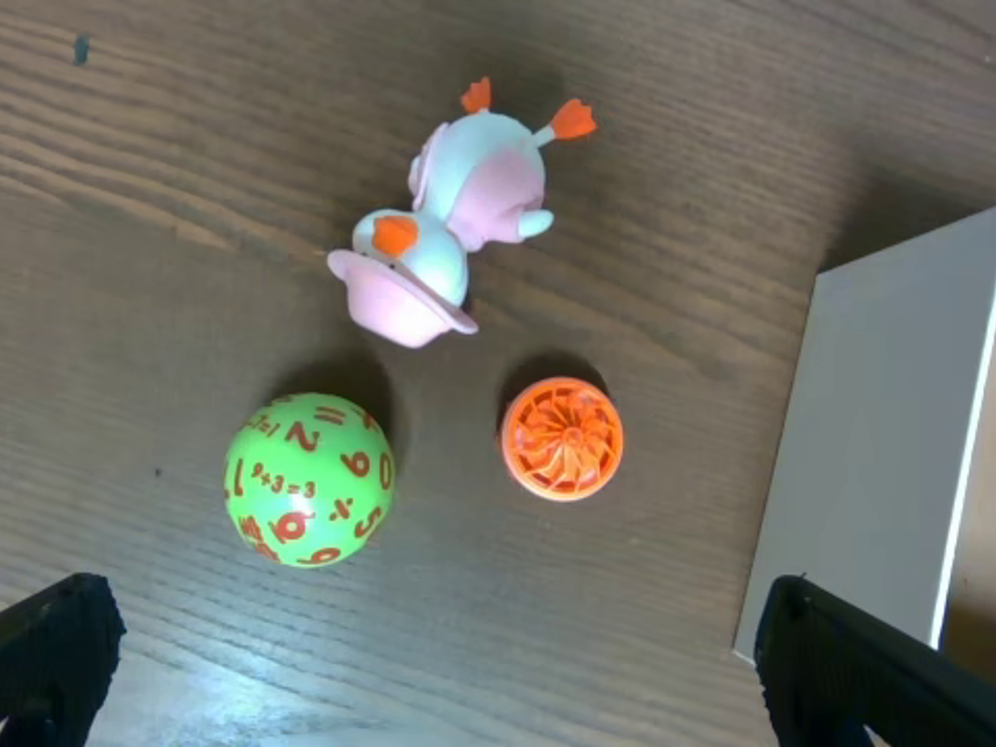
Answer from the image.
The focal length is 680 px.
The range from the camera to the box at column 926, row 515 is 9 inches.
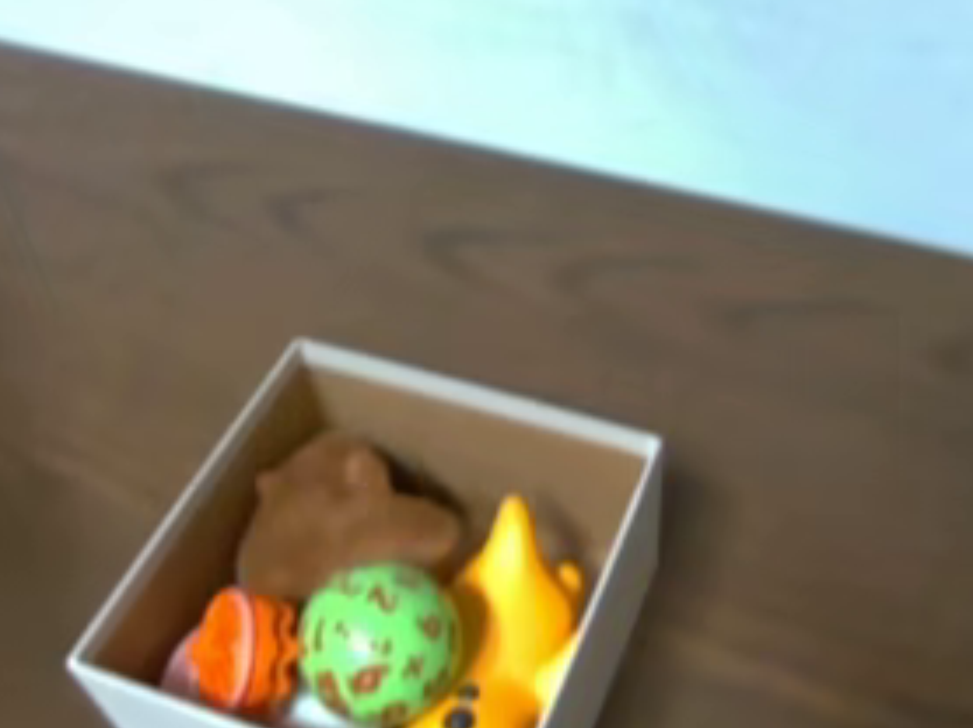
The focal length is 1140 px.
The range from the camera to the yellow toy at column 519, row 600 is 20 inches.
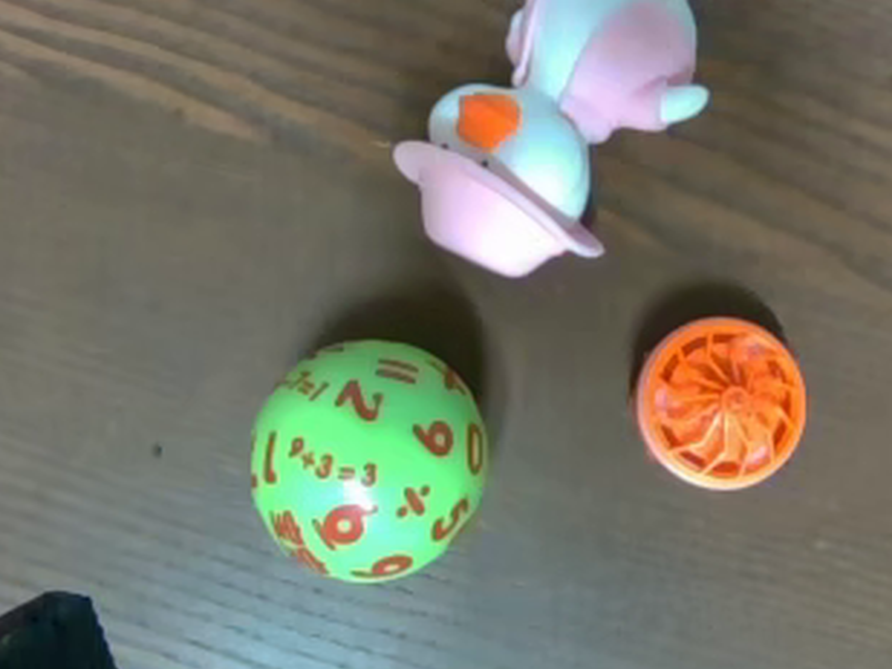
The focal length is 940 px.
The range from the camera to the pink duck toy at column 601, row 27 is 11 inches.
